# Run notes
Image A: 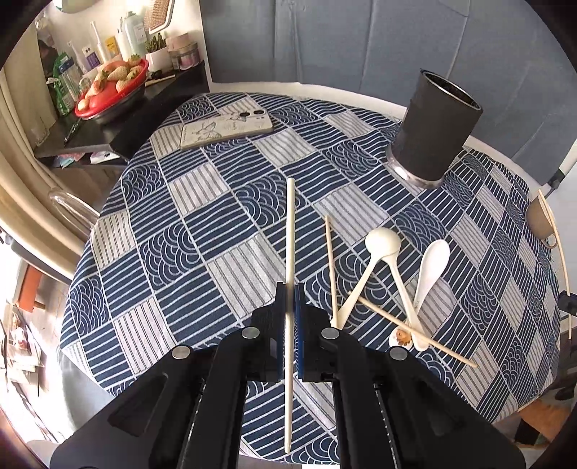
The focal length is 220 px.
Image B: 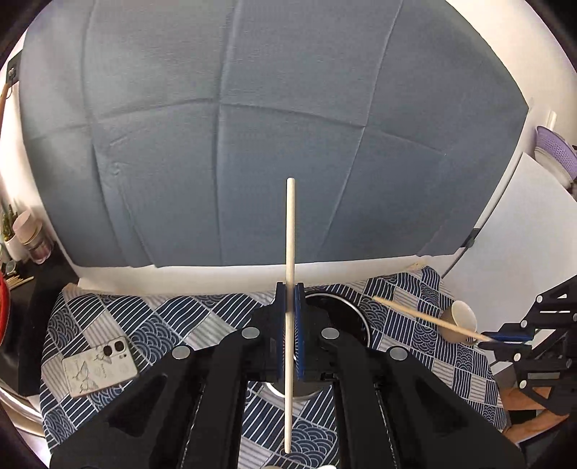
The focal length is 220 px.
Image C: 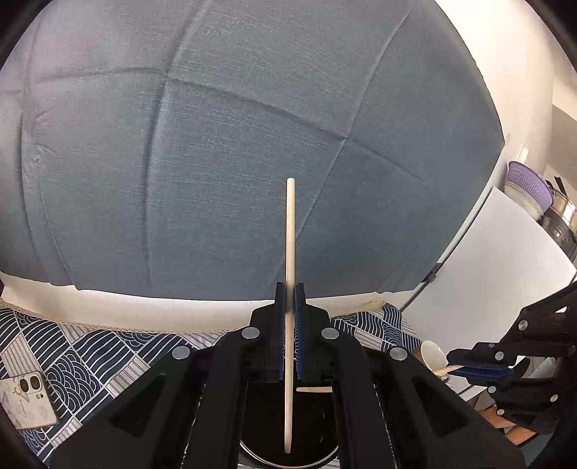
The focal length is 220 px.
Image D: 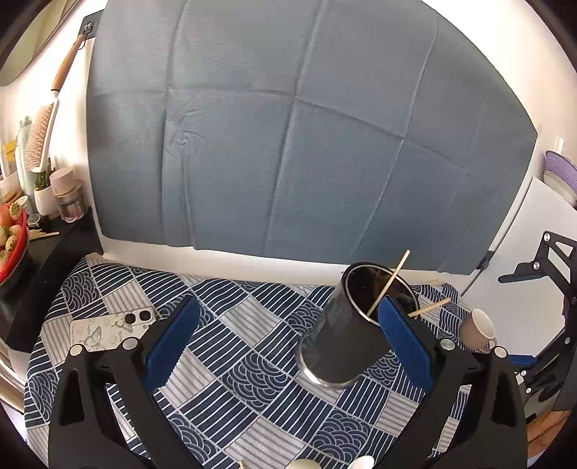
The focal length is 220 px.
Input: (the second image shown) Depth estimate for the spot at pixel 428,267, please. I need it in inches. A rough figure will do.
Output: I'd estimate 22 in.
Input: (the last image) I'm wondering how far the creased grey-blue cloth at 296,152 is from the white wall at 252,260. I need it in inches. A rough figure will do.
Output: 9 in or so.
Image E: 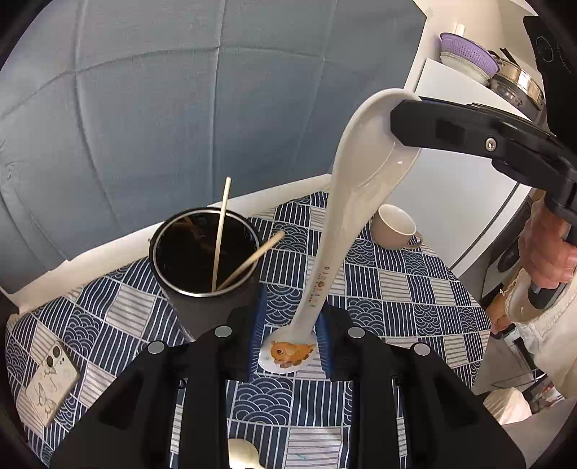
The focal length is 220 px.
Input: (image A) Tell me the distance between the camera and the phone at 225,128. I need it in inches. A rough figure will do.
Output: Looks like 13 in.
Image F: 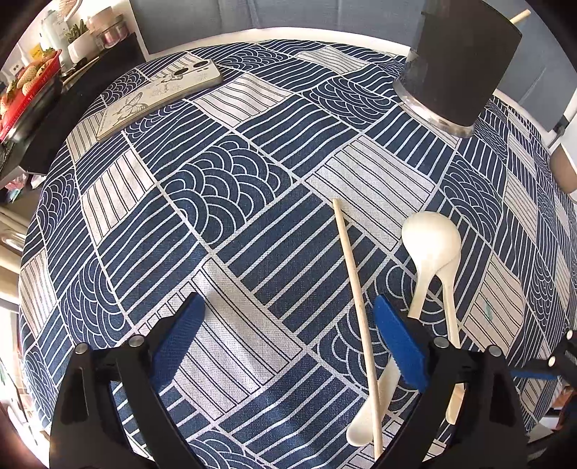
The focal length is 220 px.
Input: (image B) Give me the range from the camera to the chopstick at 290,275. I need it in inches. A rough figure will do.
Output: Estimated at 5 in.
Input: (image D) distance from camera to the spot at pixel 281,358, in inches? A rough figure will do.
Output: Roughly 11 in.
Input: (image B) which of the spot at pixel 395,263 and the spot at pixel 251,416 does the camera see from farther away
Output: The spot at pixel 395,263.
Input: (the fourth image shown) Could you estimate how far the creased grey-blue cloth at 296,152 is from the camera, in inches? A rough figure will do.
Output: Maybe 13 in.
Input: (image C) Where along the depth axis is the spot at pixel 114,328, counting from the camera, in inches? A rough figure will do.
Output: The camera is 9 in from the spot at pixel 114,328.
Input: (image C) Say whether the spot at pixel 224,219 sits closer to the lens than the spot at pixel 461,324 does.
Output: Yep.
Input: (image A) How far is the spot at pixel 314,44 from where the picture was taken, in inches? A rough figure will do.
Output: It's roughly 14 in from the lens.
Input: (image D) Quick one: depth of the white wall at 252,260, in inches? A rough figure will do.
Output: Somewhere near 18 in.
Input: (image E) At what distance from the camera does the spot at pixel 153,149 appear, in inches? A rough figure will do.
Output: That's 11 in.
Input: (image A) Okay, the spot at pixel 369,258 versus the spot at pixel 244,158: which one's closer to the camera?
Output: The closer one is the spot at pixel 369,258.
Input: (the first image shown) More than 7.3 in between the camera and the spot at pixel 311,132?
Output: Yep.
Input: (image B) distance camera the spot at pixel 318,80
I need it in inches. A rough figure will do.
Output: It's 9 in away.
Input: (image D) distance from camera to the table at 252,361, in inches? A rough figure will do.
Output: Around 11 in.
